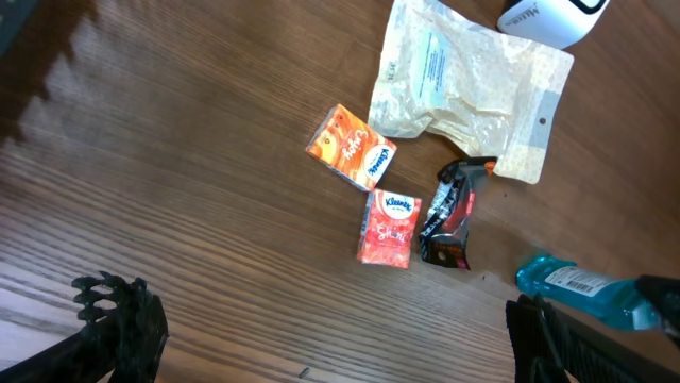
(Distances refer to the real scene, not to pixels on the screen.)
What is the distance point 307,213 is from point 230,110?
0.121 metres

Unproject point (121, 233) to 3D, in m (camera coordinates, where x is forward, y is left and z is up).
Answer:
(0.289, 0.186, -0.035)

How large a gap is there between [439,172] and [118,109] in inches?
12.47

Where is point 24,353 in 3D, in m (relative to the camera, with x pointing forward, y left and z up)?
(0.273, 0.252, -0.129)

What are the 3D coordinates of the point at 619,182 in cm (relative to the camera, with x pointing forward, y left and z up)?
(49.8, -40.7, 1.4)

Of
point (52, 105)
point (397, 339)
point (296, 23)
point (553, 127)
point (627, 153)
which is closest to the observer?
point (52, 105)

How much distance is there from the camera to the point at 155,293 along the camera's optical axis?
30.2 centimetres

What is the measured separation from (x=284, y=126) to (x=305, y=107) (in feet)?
0.091

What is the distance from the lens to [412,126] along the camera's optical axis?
350 millimetres

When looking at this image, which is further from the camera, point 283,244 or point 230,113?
point 283,244

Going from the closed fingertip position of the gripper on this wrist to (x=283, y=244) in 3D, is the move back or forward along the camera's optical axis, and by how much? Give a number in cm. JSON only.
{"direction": "forward", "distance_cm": 24.1}

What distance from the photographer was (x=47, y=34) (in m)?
0.262

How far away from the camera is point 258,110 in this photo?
320 mm

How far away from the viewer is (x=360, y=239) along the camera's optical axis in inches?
14.27

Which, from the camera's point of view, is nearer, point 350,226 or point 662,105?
point 350,226

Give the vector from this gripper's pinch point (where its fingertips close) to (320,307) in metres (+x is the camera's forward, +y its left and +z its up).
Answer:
(0.259, 0.021, -0.085)

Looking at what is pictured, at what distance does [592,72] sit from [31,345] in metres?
0.682

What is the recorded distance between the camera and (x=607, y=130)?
481 millimetres

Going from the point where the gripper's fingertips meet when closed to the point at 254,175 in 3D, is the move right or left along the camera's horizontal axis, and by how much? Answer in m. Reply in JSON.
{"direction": "left", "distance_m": 0.080}

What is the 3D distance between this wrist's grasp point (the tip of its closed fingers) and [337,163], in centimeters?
23.4

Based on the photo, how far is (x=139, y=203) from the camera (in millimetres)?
292

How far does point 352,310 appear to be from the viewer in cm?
36.6

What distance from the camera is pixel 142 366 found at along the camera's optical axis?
85 mm

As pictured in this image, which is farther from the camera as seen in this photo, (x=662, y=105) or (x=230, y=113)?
(x=662, y=105)

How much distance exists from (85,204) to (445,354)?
0.405 metres

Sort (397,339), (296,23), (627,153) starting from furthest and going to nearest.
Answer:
(627,153) → (397,339) → (296,23)

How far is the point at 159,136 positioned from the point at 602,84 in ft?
1.828
